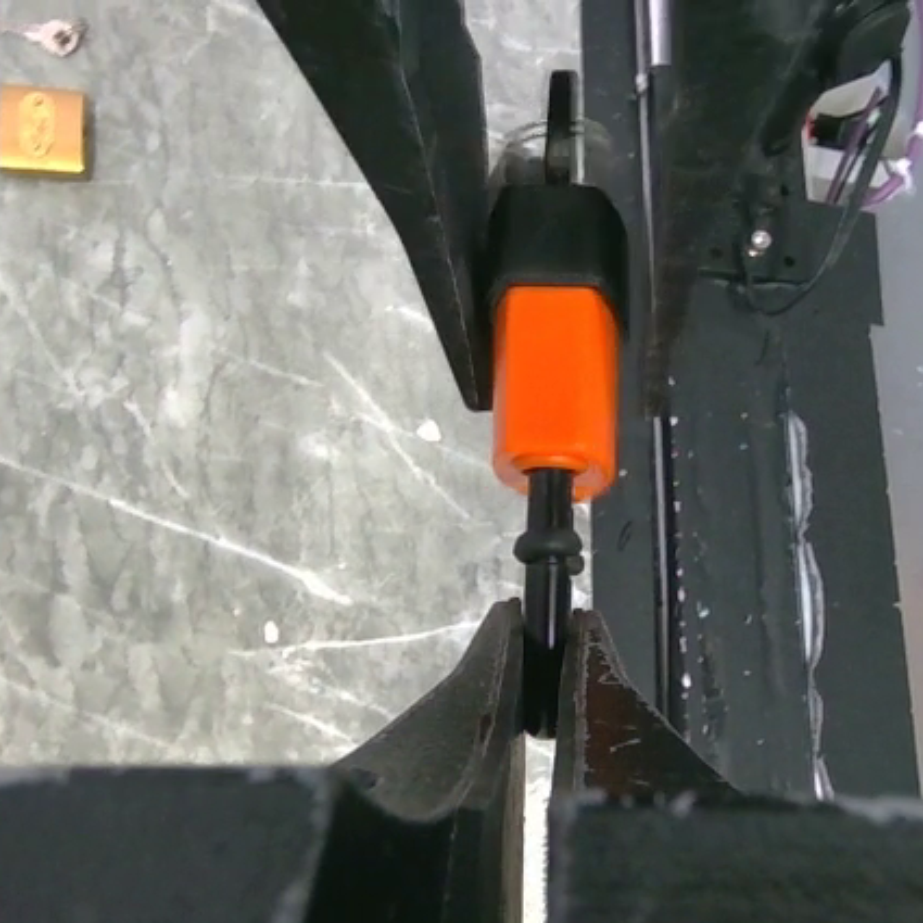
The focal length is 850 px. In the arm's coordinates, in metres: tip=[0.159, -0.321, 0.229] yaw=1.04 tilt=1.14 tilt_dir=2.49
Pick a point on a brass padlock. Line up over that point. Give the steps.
Brass padlock: at (40, 120)
Where the gripper would land: (442, 690)
Gap right in the picture ≈ -0.177 m
Gap up in the picture ≈ 0.220 m
Picture right, in the arm's axes = (cos(yaw), sin(yaw)) = (cos(1.04), sin(1.04)) = (0.506, 0.862)
Picture up, in the arm's axes = (-sin(yaw), cos(yaw)) = (-0.862, 0.506)
Move = gap right × picture right + gap up × picture up = -0.177 × (0.506, 0.862) + 0.220 × (-0.862, 0.506) = (-0.279, -0.041) m
Target = tip + move = (0.159, -0.321) + (-0.279, -0.041) = (-0.120, -0.362) m
Length of the move = √((-0.279)² + (-0.041)²) = 0.282 m
Lined up to begin with (within 0.02 m)? 0.282 ≥ 0.02, so no
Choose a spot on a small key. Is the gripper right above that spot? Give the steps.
Small key: at (59, 38)
Where the gripper would land: (442, 690)
Gap right in the picture ≈ -0.177 m
Gap up in the picture ≈ 0.264 m
Picture right, in the arm's axes = (cos(yaw), sin(yaw)) = (cos(1.04), sin(1.04)) = (0.506, 0.862)
Picture up, in the arm's axes = (-sin(yaw), cos(yaw)) = (-0.862, 0.506)
Move = gap right × picture right + gap up × picture up = -0.177 × (0.506, 0.862) + 0.264 × (-0.862, 0.506) = (-0.317, -0.019) m
Target = tip + move = (0.159, -0.321) + (-0.317, -0.019) = (-0.158, -0.340) m
Length of the move = √((-0.317)² + (-0.019)²) = 0.318 m
Lined up (within 0.02 m)? 0.318 ≥ 0.02, so no
